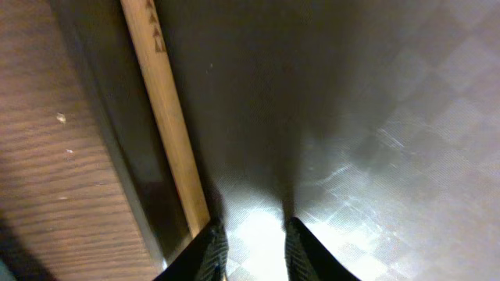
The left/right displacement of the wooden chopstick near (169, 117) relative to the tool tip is 1 inch left.
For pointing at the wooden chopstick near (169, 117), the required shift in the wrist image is up.
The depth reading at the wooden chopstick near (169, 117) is 3 inches.
